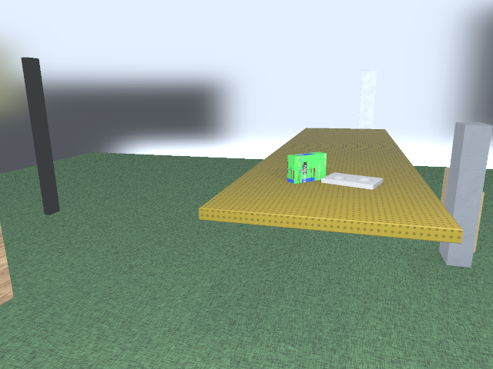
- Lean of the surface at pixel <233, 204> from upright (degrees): 90
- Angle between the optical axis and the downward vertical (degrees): 76
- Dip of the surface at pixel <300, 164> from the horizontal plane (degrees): 90
